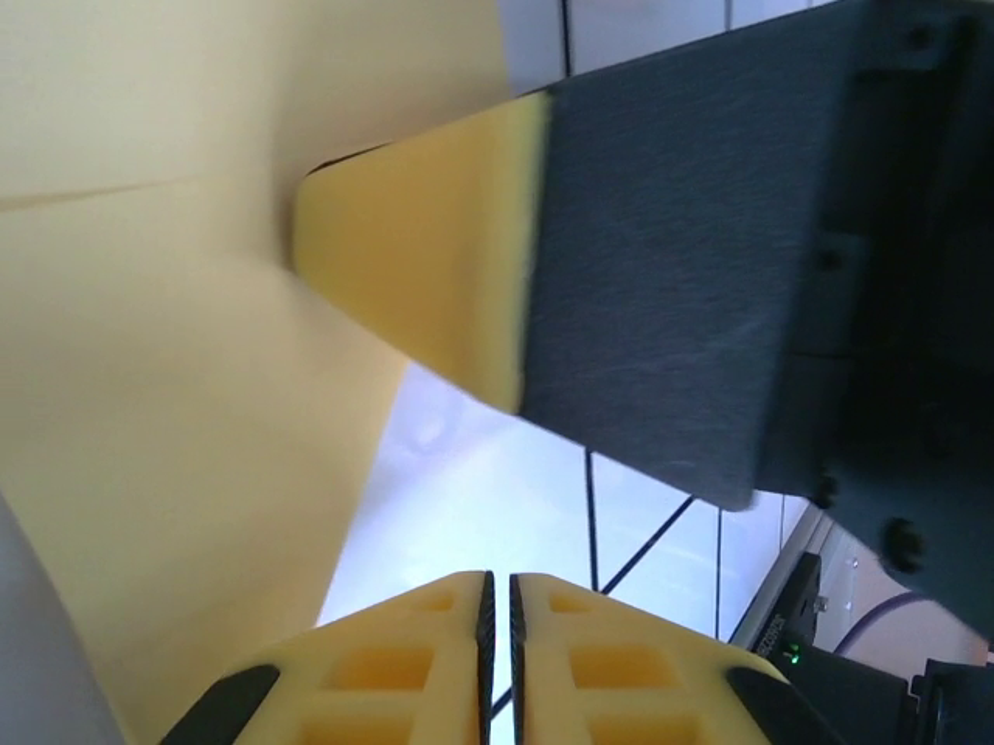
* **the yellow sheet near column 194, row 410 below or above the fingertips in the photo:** above
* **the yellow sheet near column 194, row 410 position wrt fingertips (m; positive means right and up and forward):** -0.04, +0.03, +0.00
